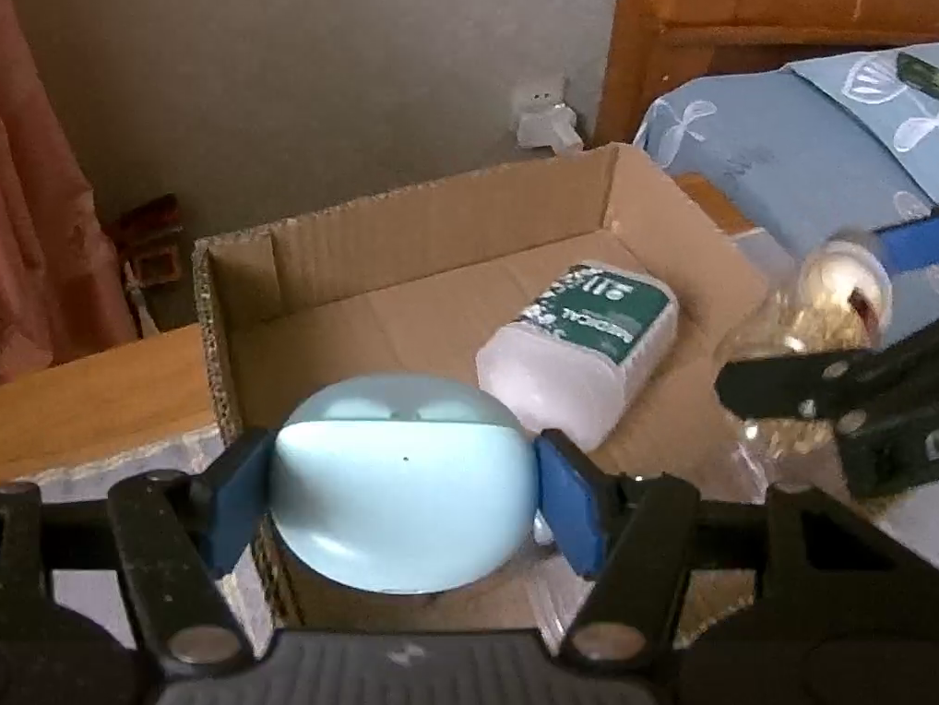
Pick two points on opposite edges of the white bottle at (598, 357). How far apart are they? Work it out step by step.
Real size ≈ 6.3 cm
Edges: (530, 305), (639, 389)
Apparent size = √((639 - 530)² + (389 - 305)²) = 138 px
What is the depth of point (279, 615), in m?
0.193
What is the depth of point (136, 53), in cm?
75.4
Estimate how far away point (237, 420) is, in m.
0.269
